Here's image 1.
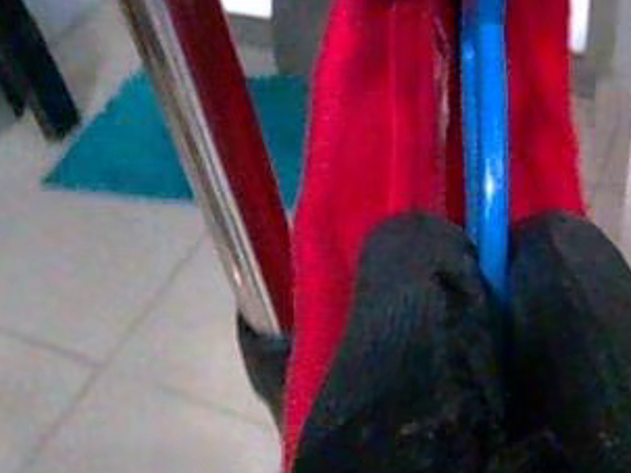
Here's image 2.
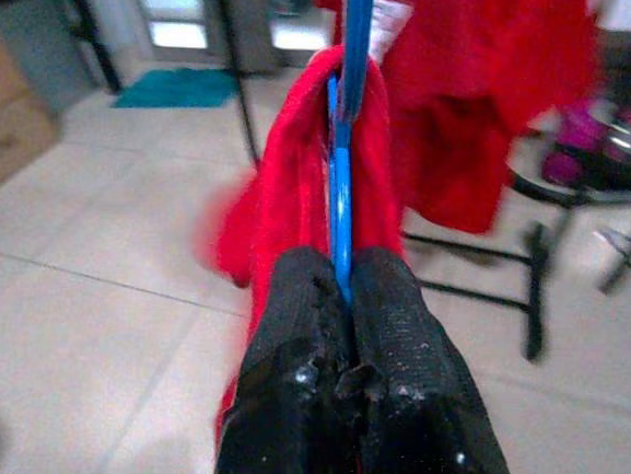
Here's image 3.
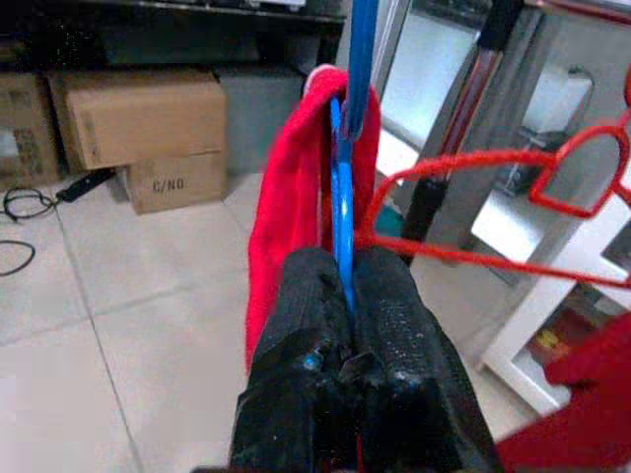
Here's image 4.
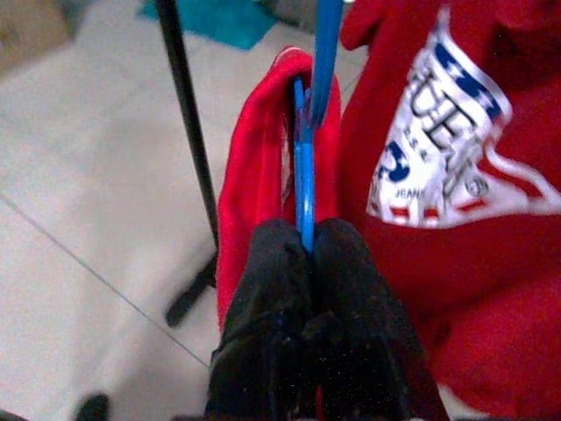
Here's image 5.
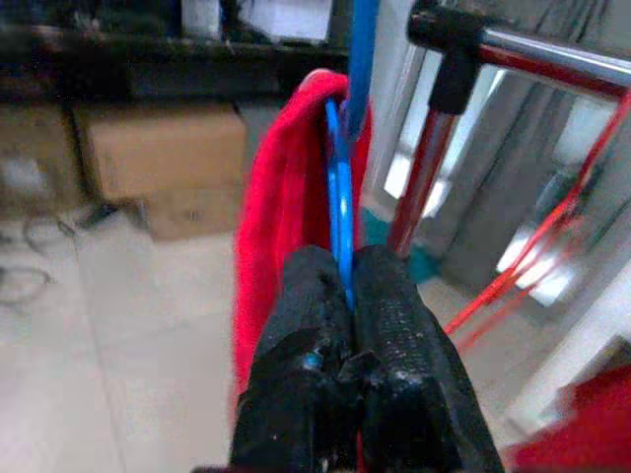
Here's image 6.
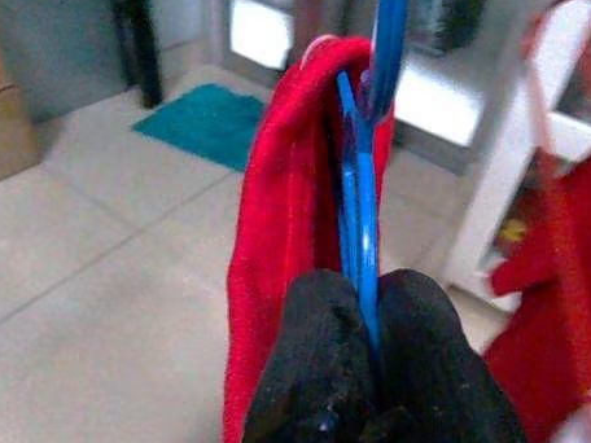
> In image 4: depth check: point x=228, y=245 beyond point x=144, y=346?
no
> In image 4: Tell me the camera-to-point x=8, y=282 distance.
around 80 cm
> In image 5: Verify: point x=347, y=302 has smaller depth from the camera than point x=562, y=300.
yes
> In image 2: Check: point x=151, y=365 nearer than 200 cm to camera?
yes
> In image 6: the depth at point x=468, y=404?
around 6 cm
